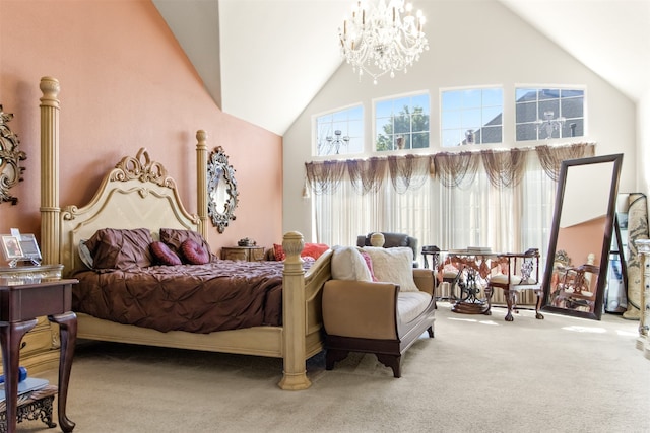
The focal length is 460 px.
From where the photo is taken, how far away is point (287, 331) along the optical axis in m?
3.00

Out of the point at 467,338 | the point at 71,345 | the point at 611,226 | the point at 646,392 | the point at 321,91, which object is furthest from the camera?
the point at 321,91

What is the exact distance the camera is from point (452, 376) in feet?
10.4

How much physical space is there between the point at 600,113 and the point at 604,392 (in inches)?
179

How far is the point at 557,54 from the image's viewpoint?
20.9 ft

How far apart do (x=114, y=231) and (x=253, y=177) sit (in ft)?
10.3

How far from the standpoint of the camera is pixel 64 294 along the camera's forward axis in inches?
88.8

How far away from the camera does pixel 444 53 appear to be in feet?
22.7

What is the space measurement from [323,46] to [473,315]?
433cm

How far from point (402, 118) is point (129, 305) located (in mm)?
5230

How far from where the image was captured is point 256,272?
143 inches

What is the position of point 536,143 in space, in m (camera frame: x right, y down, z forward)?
(2.98, -1.03, 6.46)

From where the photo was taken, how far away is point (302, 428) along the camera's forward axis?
233 centimetres

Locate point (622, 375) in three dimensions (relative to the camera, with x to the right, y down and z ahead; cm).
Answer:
(208, 111, 321)

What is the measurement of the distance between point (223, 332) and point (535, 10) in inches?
217

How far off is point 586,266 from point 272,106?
15.8 feet

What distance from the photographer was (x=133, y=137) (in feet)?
15.8

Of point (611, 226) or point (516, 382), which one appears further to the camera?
point (611, 226)

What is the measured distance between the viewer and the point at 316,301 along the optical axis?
10.7 feet

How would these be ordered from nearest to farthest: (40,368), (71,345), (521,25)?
(71,345) < (40,368) < (521,25)

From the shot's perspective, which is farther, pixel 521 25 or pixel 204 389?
pixel 521 25

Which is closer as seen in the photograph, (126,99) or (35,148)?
(35,148)

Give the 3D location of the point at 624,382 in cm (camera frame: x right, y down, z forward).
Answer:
(199, 111, 305)
